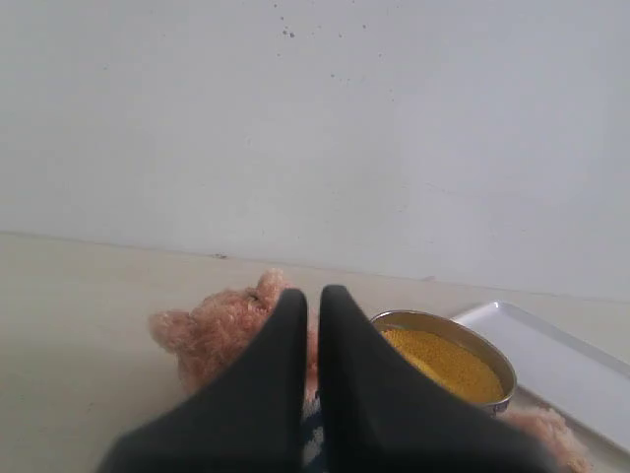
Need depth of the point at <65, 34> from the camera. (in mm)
570

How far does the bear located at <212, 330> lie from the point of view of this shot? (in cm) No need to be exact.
33

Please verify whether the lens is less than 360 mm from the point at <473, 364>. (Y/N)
N

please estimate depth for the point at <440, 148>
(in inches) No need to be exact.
27

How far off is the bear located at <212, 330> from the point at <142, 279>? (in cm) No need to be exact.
31

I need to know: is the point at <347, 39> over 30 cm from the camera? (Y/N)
Y

